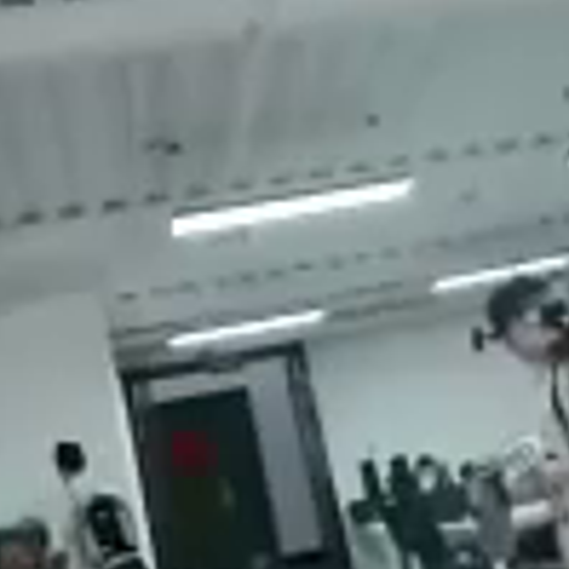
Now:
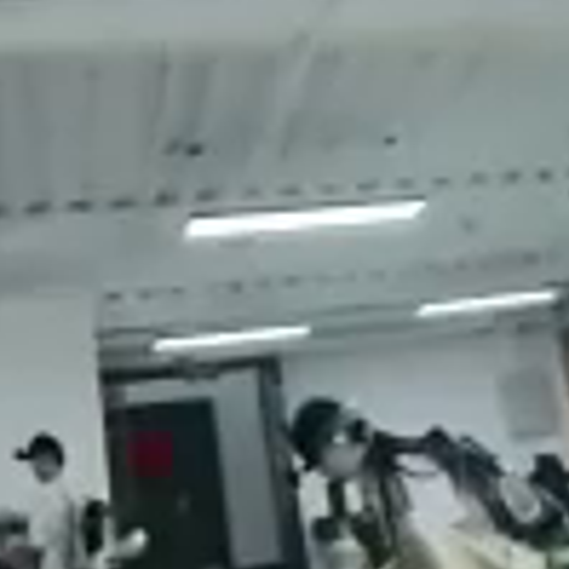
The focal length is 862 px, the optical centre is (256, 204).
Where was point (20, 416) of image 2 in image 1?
[35, 422]
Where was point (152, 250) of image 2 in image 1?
[149, 248]
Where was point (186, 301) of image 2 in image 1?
[197, 296]
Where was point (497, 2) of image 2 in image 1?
out of view
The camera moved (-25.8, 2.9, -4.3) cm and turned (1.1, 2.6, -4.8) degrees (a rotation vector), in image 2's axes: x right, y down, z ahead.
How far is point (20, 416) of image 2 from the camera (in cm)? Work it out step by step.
In image 1: (35, 422)
Lens distortion: too large to triangulate
Estimated depth ≈ 514.0 cm
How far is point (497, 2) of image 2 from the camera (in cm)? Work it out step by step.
In image 1: out of view, so can't triangulate
Estimated depth ≈ 316.6 cm
